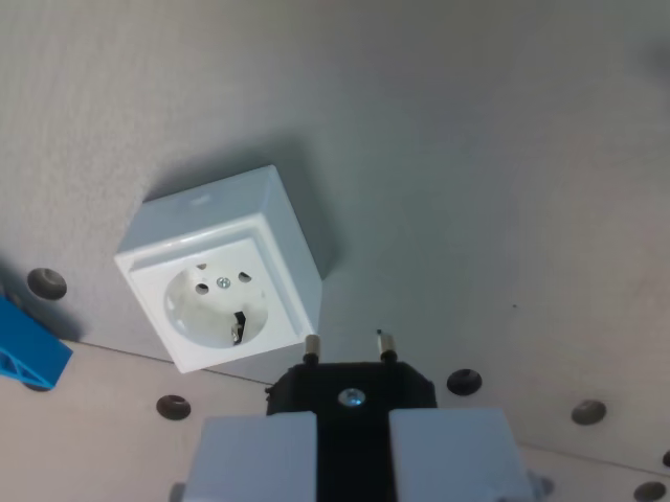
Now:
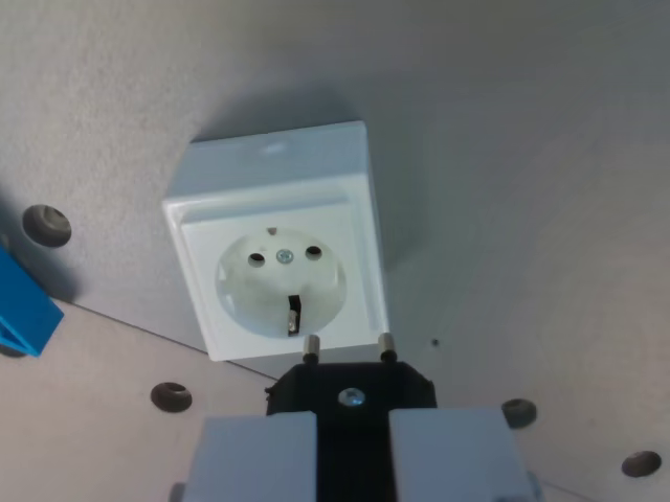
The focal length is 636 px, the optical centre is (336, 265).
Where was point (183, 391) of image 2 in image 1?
[183, 402]
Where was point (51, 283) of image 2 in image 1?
[59, 328]
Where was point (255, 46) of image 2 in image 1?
[175, 122]
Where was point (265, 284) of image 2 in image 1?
[213, 307]
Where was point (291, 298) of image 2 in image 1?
[237, 314]
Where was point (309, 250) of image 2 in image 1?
[241, 275]
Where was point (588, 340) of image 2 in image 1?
[507, 312]
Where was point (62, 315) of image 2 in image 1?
[71, 352]
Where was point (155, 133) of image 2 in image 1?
[114, 200]
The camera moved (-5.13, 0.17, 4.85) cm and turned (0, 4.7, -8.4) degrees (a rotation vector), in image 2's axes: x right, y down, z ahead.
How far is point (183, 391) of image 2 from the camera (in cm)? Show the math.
In image 1: (183, 402)
Lens distortion: small
Without the rotation = (183, 402) rotated by (0, -4.7, 8.4) degrees = (108, 377)
Disparity in x = 108 − 183 = -75 px
Pixels from centre = 108 − 336 = -228 px
Depth = (focal length × move right − pixels from centre × move ahead) / disparity = (636 × (-5.13) − (-228) × 4.85) / (-75) = (-3262.68 − (-1105.8)) / (-75) = -2156.88 / (-75) = 28.8 cm
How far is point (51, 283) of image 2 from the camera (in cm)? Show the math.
In image 1: (59, 328)
Lens distortion: small
Without the rotation = (59, 328) rotated by (0, -4.7, 8.4) degrees = (-12, 284)
Disparity in x = -12 − 51 = -63 px
Pixels from centre = -12 − 336 = -348 px
Depth = (focal length × move right − pixels from centre × move ahead) / disparity = (636 × (-5.13) − (-348) × 4.85) / (-63) = (-3262.68 − (-1687.8)) / (-63) = -1574.88 / (-63) = 25.0 cm
